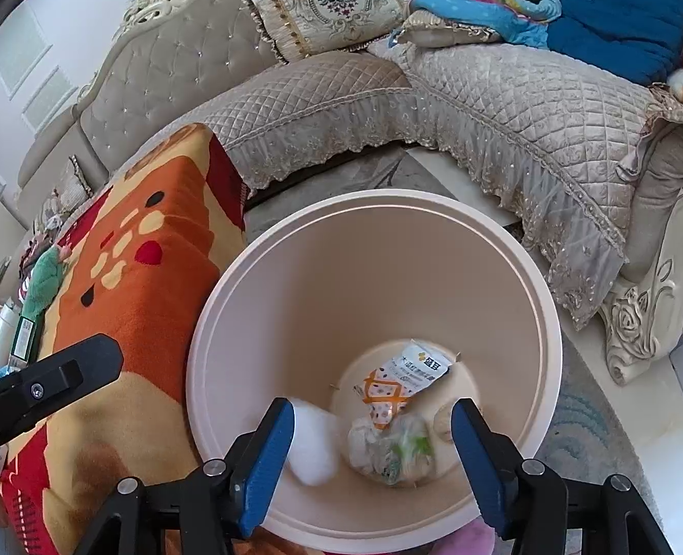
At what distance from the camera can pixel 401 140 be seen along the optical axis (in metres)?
1.106

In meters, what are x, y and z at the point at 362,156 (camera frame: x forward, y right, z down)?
(1.131, 0.069, -0.458)

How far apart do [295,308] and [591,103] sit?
1.808 ft

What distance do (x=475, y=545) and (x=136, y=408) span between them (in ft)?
1.622

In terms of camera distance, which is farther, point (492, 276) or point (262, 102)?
point (262, 102)

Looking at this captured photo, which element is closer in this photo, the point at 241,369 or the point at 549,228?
the point at 241,369

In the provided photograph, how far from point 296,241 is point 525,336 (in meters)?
0.203

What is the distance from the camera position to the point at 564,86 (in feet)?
1.242

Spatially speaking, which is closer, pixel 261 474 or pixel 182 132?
pixel 261 474

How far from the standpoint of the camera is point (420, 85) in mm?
855

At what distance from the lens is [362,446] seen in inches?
13.96

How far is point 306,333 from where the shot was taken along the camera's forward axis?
1.160 ft

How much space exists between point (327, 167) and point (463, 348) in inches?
36.31

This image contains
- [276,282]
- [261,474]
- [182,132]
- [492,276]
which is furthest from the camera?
[182,132]

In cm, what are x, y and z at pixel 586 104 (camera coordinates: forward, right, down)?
(34.1, 37.9, -30.4)

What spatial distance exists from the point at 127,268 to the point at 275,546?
24.1 cm

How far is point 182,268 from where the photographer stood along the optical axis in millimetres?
253

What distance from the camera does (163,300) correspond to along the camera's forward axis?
215 millimetres

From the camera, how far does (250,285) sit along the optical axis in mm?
276

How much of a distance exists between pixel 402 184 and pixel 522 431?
91.7cm

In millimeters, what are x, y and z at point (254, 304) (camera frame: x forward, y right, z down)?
(284, -80, 23)

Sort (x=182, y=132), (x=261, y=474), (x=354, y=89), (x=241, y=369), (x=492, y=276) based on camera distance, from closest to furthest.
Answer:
(x=261, y=474) → (x=492, y=276) → (x=241, y=369) → (x=182, y=132) → (x=354, y=89)

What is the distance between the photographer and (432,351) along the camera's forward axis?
408 mm
